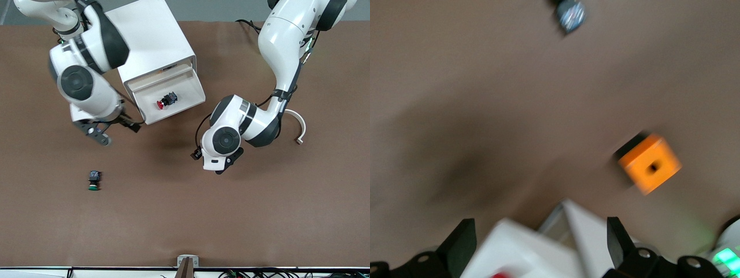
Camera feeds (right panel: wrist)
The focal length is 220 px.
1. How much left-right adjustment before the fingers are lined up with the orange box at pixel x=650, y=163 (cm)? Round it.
It comes to 18 cm right.
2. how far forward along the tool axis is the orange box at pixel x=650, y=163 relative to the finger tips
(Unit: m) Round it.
0.24 m more.
